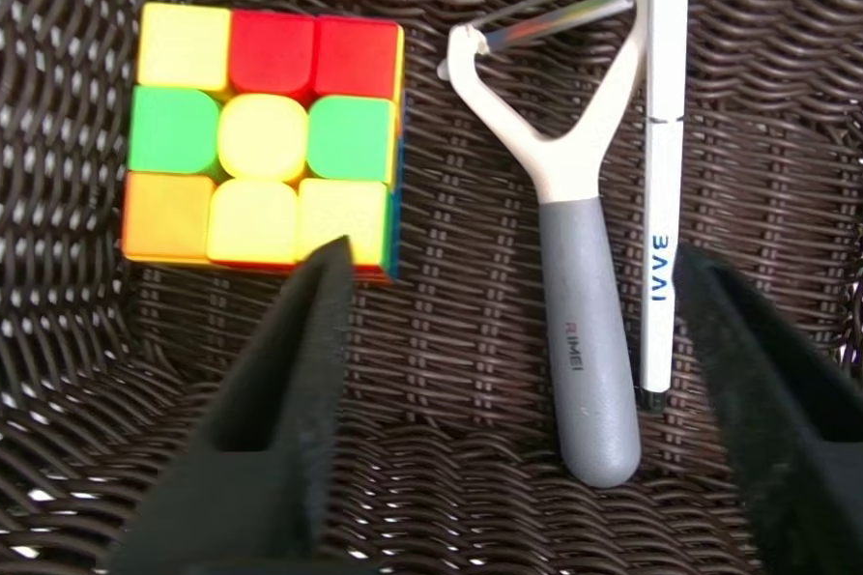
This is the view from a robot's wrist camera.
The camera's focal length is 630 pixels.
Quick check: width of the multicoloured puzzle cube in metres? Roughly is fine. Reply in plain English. 0.06 m
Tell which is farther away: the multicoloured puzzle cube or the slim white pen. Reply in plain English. the slim white pen
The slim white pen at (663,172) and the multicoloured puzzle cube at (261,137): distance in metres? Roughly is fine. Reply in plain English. It comes to 0.10 m.
